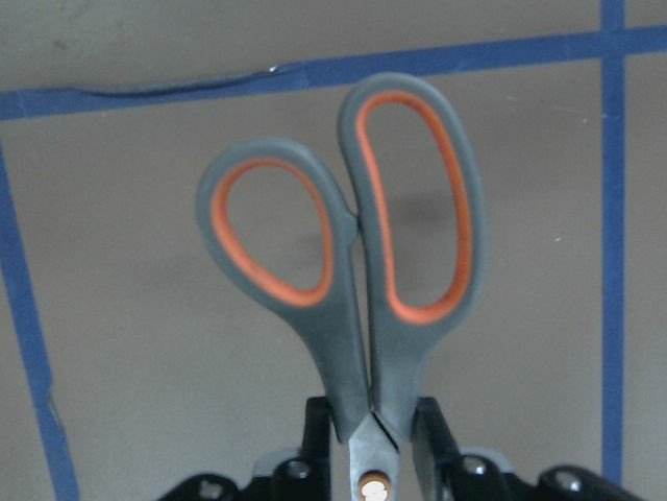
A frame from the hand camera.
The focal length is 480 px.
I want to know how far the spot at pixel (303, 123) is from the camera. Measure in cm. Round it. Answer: I'd say 18 centimeters.
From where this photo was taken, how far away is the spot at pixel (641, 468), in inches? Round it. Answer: About 9 inches.
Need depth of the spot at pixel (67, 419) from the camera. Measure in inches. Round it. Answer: 8 inches or so.
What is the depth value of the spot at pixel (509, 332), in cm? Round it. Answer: 21 centimeters from the camera.
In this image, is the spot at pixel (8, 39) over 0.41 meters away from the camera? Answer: nope
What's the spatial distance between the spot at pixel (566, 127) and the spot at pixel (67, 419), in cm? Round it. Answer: 23 centimeters or so.
